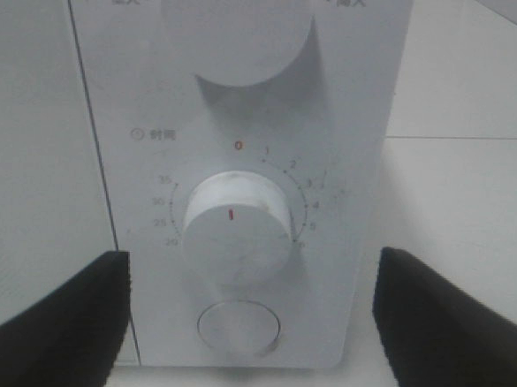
how much further does the gripper need to advance to be level with the round push button Answer: That'd be 0.055 m.
how much further does the gripper need to advance to be level with the timer knob Answer: That'd be 0.029 m.
Gripper vs the round push button in the camera picture: move up or move down to point straight at it? Answer: Direction: down.
Lateral offset, tool tip to the round push button? Answer: About 0.005 m to the left, I think.
